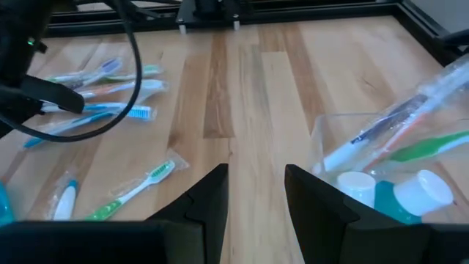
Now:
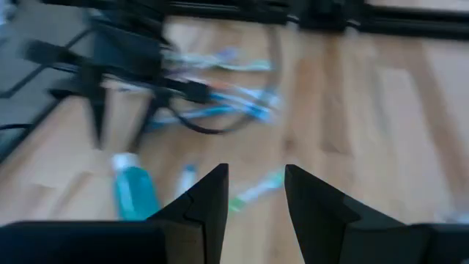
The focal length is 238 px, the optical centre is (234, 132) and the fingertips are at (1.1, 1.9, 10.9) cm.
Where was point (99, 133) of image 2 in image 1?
out of view
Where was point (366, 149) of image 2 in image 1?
[246, 128]
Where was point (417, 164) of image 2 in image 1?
[290, 130]
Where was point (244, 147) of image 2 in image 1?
[128, 150]
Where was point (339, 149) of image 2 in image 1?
[222, 133]
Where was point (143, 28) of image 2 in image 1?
out of view
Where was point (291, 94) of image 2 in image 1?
[179, 91]
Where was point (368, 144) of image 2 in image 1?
[248, 122]
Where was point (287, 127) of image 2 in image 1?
[173, 123]
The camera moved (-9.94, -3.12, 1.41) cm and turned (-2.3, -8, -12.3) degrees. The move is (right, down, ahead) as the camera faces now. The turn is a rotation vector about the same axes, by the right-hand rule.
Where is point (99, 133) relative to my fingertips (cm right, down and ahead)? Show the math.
Same point in image 1: out of view, so can't triangulate
Depth by eye ≈ 25.8 cm
Right of the camera ≈ -14.8 cm
Down from the camera ≈ 0.0 cm
From the fingertips = (right, down, depth) − fingertips = (-14.8, 0.0, 25.8) − (1.1, 1.9, 10.9) = (-15.9, -1.9, 14.9) cm
Between the fingers? no
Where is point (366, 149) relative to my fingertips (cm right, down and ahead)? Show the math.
Same point in image 1: (246, 128)
Lens distortion: small
Corrected for the turn = (246, 128) rotated by (2.3, 8, 12.3) degrees = (281, 125)
Disparity in x = 281 − 366 = -85 px
Pixels from centre = 281 − 234 = 47 px
Depth = (focal length × move right − pixels from centre × move ahead) ÷ disparity = (238 × (-9.94) − 47 × 1.41) ÷ (-85) = (-2365.72 − 66.27) ÷ (-85) = -2431.99 ÷ (-85) = 28.6 cm
Right of the camera = (x − centre x) × depth ÷ focal length = (366 − 234) × 28.6 ÷ 238 = 15.9 cm
Down from the camera = (y − centre y) × depth ÷ focal length = (149 − 132) × 28.6 ÷ 238 = 2.0 cm
From the fingertips = (right, down, depth) − fingertips = (15.9, 2.0, 28.6) − (1.1, 1.9, 10.9) = (14.8, 0.1, 17.7) cm
Between the fingers? no
